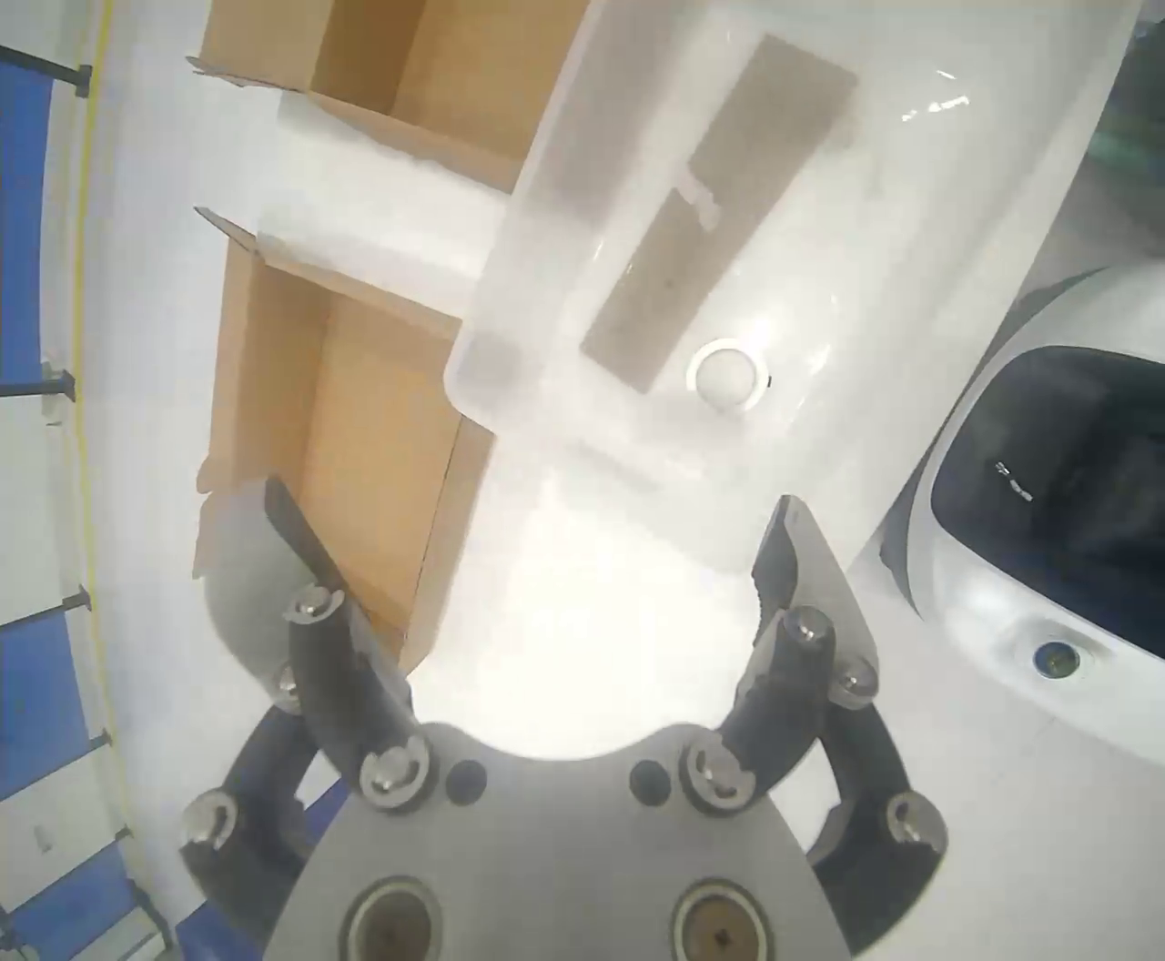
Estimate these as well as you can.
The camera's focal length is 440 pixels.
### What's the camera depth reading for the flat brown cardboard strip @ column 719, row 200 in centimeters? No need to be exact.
26 cm.

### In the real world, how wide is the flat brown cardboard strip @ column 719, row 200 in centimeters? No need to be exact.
6 cm.

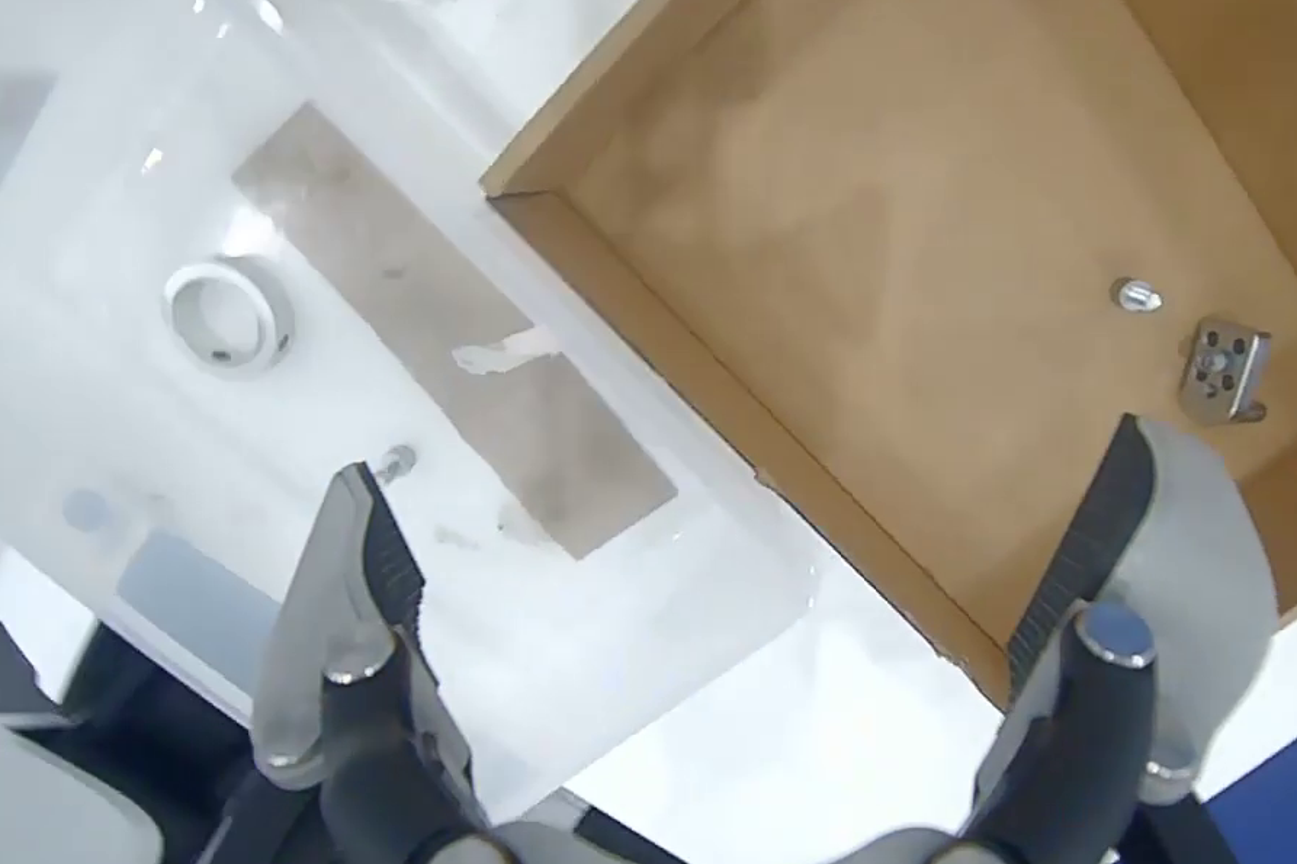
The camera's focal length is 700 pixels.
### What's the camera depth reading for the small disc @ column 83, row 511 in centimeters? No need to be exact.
24 cm.

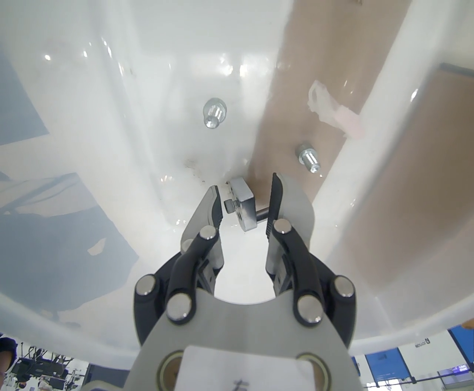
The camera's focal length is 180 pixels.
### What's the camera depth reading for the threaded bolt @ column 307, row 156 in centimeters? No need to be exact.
12 cm.

